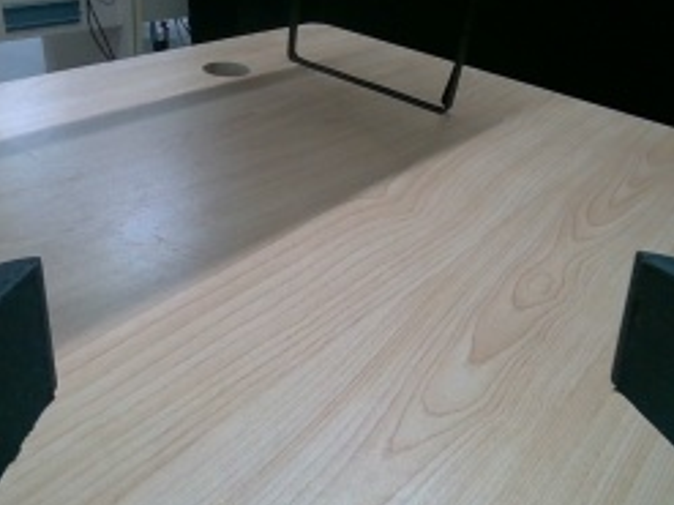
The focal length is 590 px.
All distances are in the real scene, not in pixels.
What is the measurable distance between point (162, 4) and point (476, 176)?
1571 millimetres

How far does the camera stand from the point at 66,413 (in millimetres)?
240

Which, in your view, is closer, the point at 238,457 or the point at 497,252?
the point at 238,457

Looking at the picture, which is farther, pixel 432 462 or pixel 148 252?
pixel 148 252

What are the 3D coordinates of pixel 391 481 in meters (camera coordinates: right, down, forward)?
(0.021, 0.092, 0.244)

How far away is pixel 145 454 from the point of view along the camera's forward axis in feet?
0.760

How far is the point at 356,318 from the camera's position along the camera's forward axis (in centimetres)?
33.0

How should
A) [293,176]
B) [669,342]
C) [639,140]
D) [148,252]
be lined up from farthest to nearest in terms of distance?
[639,140] → [293,176] → [148,252] → [669,342]

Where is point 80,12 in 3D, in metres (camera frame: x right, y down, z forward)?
(-0.743, -0.698, 1.623)

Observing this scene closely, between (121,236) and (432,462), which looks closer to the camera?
(432,462)

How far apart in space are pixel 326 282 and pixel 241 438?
125mm

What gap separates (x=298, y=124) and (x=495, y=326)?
0.980ft

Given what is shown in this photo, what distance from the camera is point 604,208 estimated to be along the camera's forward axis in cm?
49.2

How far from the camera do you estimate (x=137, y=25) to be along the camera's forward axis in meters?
1.709

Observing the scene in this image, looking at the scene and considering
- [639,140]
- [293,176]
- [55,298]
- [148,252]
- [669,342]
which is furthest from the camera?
[639,140]

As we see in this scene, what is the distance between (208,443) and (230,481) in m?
0.021

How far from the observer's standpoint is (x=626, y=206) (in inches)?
19.86

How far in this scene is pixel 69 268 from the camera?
0.325 metres

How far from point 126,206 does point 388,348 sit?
0.206 m

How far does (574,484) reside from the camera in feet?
0.849

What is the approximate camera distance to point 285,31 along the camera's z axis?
0.851 m

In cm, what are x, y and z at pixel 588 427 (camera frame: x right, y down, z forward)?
(11.5, 8.1, 28.9)

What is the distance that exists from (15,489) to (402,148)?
0.420 meters
